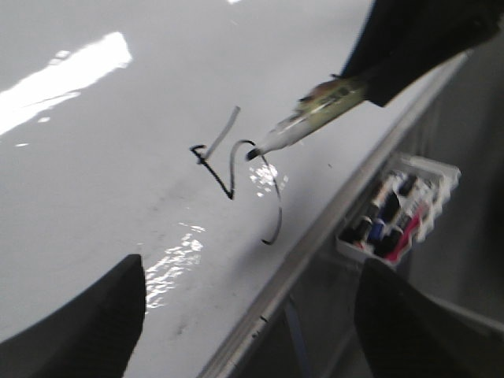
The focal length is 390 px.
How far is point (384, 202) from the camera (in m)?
0.56
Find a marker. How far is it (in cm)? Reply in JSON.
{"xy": [331, 98], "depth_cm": 22.0}
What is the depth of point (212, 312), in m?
0.28
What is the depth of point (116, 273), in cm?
9.6
